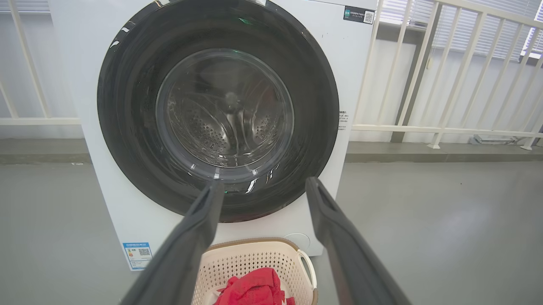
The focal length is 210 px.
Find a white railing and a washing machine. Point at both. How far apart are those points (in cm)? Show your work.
White railing: at (365, 127), depth: about 158.9 cm
Washing machine: at (215, 81), depth: about 44.8 cm
Gap in the image plane: about 84.3 cm
Depth gap = 158.9 - 44.8 = 114.1 cm
Straight-line distance = sqrt(gap in the image plane^2 + depth gap^2) = sqrt(84.3^2 + 114.1^2) = 141.9 cm
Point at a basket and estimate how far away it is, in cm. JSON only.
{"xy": [234, 257], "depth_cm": 60.2}
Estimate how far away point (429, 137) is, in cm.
180.3
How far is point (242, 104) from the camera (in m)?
0.484
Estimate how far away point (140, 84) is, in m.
0.388
